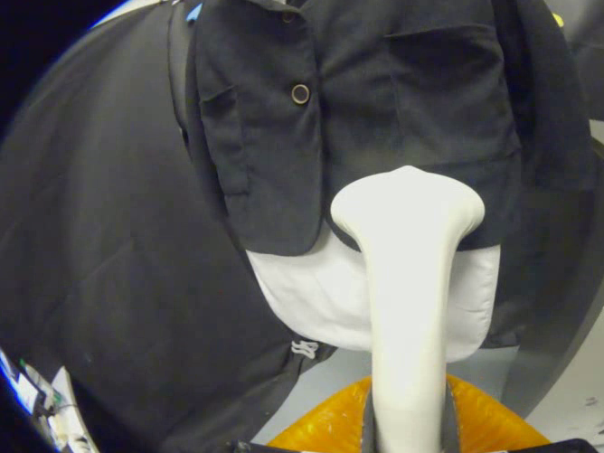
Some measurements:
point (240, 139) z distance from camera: 0.34 m
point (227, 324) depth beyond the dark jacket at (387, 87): 0.93 m
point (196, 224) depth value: 1.00 m
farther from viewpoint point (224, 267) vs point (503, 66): point (224, 267)
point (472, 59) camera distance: 0.19 m
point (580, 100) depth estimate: 0.15 m
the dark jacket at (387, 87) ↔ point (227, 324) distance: 1.19 m
